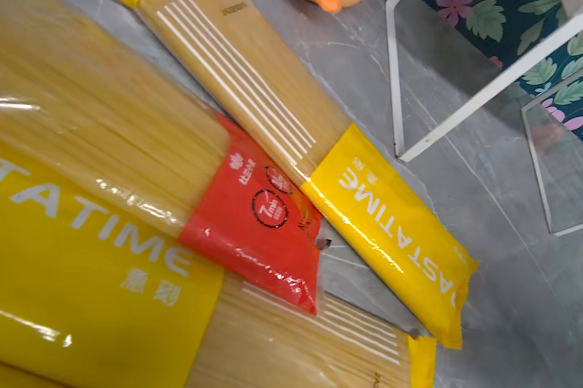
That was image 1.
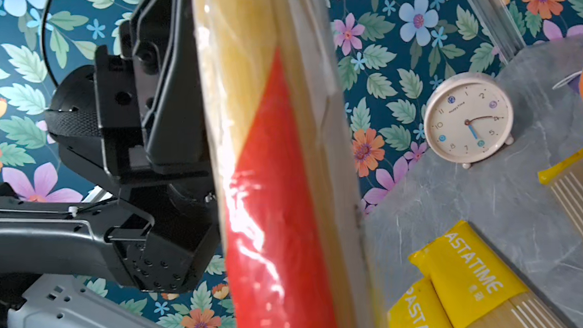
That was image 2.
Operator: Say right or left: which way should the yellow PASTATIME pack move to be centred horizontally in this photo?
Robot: left
